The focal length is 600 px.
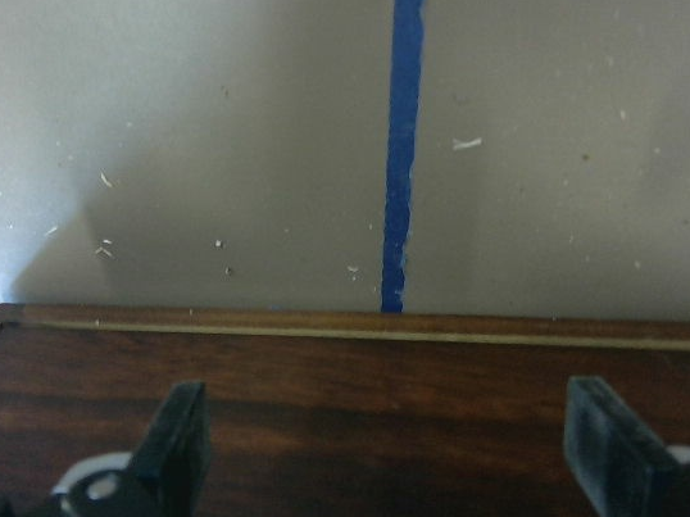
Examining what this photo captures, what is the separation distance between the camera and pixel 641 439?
112 millimetres

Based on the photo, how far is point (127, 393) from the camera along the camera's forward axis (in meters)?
0.23

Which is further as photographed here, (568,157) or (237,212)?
(237,212)

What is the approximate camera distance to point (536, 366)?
0.23m

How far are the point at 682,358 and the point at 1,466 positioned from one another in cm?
25.3

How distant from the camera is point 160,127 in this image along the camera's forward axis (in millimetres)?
218

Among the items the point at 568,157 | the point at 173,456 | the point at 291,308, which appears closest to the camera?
the point at 173,456

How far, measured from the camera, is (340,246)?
0.24 metres

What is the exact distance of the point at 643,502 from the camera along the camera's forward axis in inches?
3.50

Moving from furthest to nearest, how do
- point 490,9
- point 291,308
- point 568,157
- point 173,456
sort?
point 291,308
point 568,157
point 490,9
point 173,456

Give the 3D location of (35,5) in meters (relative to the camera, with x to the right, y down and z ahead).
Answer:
(-0.102, -0.083, 0.194)

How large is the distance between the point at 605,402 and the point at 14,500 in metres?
0.18

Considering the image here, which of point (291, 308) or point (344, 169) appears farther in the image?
point (291, 308)

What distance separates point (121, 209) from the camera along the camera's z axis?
0.795 ft

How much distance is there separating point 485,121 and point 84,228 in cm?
16.7

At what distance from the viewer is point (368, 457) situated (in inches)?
8.07

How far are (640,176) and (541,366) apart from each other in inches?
3.14

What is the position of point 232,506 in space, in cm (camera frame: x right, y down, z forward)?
(-3.6, 7.8, 19.3)

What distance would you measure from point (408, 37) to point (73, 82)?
0.12m

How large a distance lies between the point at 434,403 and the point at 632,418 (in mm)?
108

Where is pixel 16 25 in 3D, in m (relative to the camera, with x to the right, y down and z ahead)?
(-0.111, -0.079, 0.199)

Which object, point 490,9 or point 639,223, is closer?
point 490,9

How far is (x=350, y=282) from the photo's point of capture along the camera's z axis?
10.01 inches
